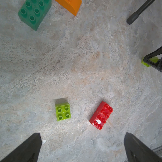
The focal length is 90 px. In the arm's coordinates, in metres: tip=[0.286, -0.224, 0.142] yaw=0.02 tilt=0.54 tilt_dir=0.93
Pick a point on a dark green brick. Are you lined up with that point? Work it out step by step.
Dark green brick: at (34, 12)
Spot straight below the gripper: (65, 107)
Error right in the image ≈ -0.056 m
Error up in the image ≈ 0.171 m
Image right, in the arm's axes = (cos(yaw), sin(yaw)) = (cos(0.02), sin(0.02)) = (1.000, 0.020)
Image up, in the arm's axes = (-sin(yaw), cos(yaw)) = (-0.020, 1.000)
Move = error right × image right + error up × image up = -0.056 × (1.000, 0.020) + 0.171 × (-0.020, 1.000) = (-0.059, 0.170) m
Goal = tip + move = (0.286, -0.224) + (-0.059, 0.170) = (0.227, -0.054) m
Length of the move = √((-0.059)² + 0.170²) = 0.180 m
Lined up (within 0.02 m)? 0.180 ≥ 0.02, so no
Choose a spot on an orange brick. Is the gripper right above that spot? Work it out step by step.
Orange brick: at (69, 5)
Spot straight below the gripper: (65, 107)
Error right in the image ≈ 0.010 m
Error up in the image ≈ 0.202 m
Image right, in the arm's axes = (cos(yaw), sin(yaw)) = (cos(0.02), sin(0.02)) = (1.000, 0.020)
Image up, in the arm's axes = (-sin(yaw), cos(yaw)) = (-0.020, 1.000)
Move = error right × image right + error up × image up = 0.010 × (1.000, 0.020) + 0.202 × (-0.020, 1.000) = (0.006, 0.202) m
Goal = tip + move = (0.286, -0.224) + (0.006, 0.202) = (0.292, -0.022) m
Length of the move = √(0.006² + 0.202²) = 0.202 m
Lined up (within 0.02 m)? 0.202 ≥ 0.02, so no
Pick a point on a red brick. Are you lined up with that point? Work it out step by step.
Red brick: at (101, 114)
Spot straight below the gripper: (65, 107)
Error right in the image ≈ 0.089 m
Error up in the image ≈ -0.027 m
Image right, in the arm's axes = (cos(yaw), sin(yaw)) = (cos(0.02), sin(0.02)) = (1.000, 0.020)
Image up, in the arm's axes = (-sin(yaw), cos(yaw)) = (-0.020, 1.000)
Move = error right × image right + error up × image up = 0.089 × (1.000, 0.020) + (-0.027) × (-0.020, 1.000) = (0.090, -0.025) m
Goal = tip + move = (0.286, -0.224) + (0.090, -0.025) = (0.376, -0.249) m
Length of the move = √(0.090² + (-0.025)²) = 0.093 m
Lined up (within 0.02 m)? 0.093 ≥ 0.02, so no
